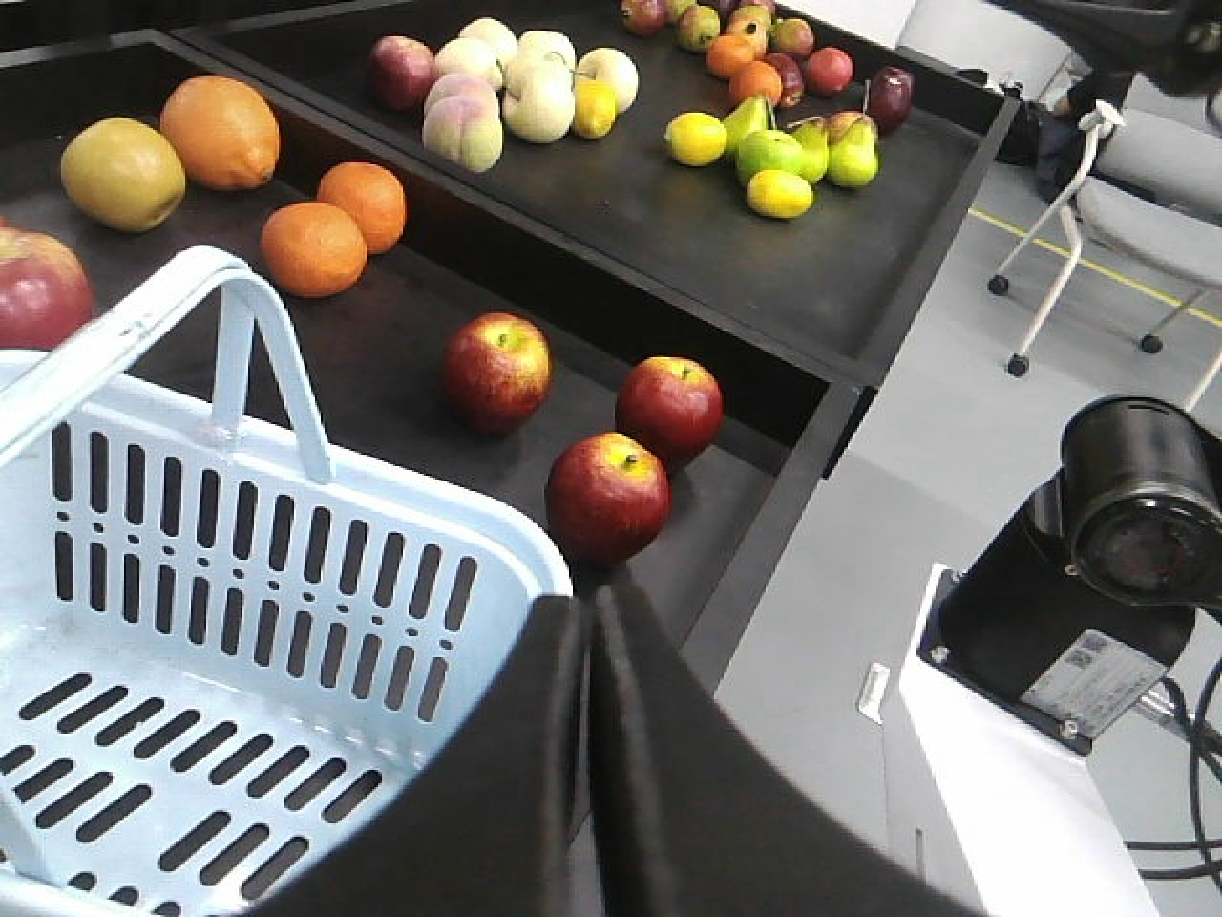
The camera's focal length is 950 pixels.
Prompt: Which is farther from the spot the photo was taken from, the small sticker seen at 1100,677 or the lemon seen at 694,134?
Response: The lemon

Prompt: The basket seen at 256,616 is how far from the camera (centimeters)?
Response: ~45.1 cm

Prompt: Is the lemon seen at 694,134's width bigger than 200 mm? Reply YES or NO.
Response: NO

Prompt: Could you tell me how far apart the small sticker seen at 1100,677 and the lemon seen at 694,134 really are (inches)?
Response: ~33.4 in

